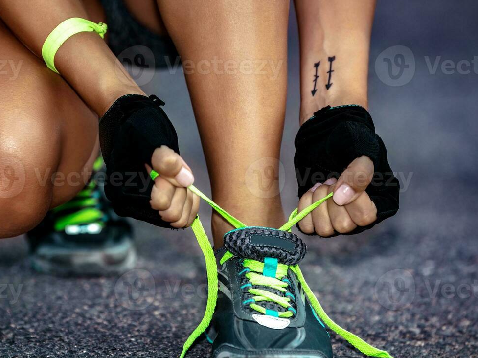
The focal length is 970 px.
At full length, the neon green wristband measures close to 6.1 cm.
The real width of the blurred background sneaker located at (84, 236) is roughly 11.2 cm.
